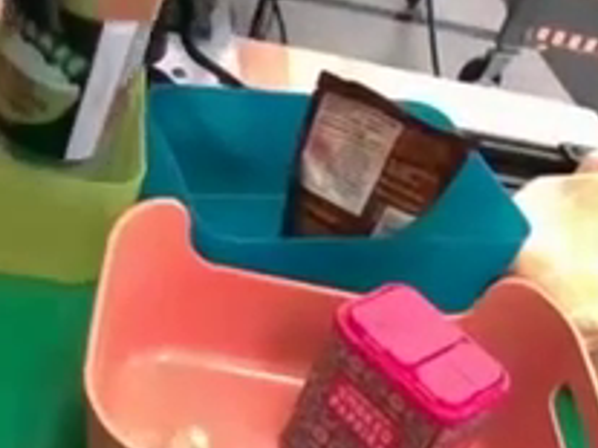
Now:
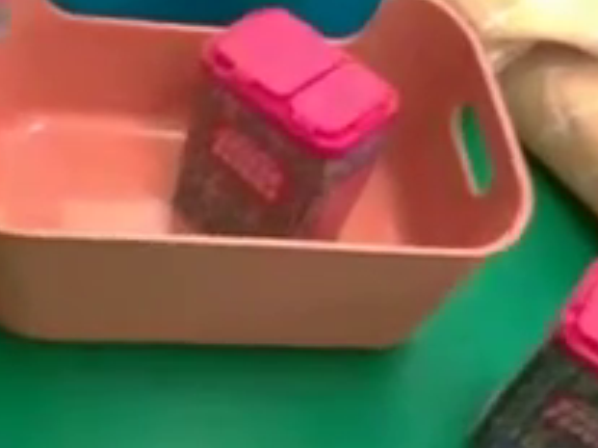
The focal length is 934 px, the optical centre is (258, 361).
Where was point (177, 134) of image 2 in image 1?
[293, 381]
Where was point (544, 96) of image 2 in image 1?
out of view
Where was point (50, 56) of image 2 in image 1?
[187, 296]
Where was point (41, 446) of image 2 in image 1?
out of view
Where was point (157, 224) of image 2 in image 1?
out of view
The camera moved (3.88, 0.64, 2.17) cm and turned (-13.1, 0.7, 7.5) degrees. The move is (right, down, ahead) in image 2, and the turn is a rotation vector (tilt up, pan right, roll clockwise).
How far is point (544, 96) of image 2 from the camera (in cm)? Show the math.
Same point in image 1: out of view, so can't triangulate
Depth ≈ 44.5 cm
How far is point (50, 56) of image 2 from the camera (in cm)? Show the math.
Same point in image 1: (187, 296)
Lens distortion: small
Without the rotation = (187, 296) rotated by (13.1, -0.7, -7.5) degrees = (150, 86)
Shift in x = 150 − 50 = 100 px
Pixels from centre = 150 − 258 = -108 px
Depth = (focal length × move right − pixels from centre × move ahead) ÷ shift = (934 × 3.88 − (-108) × 2.17) ÷ 100 = (3623.92 − (-234.36)) ÷ 100 = 3858.28 ÷ 100 = 38.6 cm
